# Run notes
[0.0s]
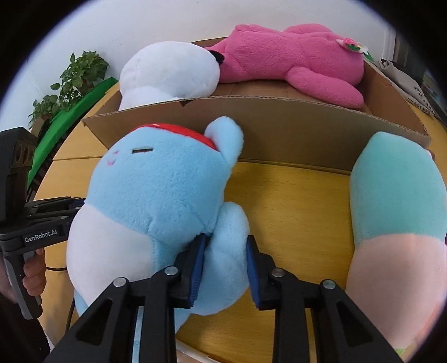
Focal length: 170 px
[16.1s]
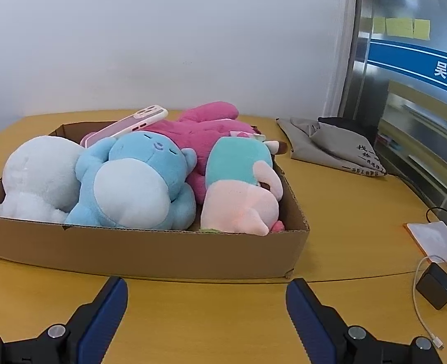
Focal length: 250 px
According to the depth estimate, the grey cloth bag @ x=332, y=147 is 671 millimetres from the camera.
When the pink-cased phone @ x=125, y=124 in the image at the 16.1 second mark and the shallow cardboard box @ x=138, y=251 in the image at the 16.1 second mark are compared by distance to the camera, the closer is the shallow cardboard box.
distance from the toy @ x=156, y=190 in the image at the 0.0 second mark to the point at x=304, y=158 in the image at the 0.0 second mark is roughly 142 millimetres
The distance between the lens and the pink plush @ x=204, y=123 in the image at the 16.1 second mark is 453 millimetres.
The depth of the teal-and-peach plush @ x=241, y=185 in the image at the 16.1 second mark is 308 millimetres.
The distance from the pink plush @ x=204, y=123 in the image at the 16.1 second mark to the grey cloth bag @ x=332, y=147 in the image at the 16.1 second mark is 406 millimetres.
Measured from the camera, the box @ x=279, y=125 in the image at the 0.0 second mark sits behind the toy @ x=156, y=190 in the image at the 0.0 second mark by 39 millimetres.
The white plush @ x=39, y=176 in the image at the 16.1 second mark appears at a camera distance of 269 millimetres.
